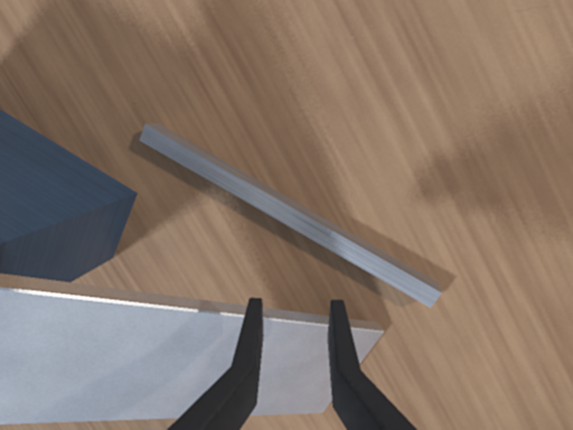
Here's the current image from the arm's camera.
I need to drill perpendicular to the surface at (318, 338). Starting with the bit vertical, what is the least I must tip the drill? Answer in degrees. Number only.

38

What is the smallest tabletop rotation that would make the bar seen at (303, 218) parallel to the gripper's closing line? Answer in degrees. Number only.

26

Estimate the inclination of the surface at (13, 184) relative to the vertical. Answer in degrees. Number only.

0

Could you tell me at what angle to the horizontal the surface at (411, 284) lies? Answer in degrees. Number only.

1

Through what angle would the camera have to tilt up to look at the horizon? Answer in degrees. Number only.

69

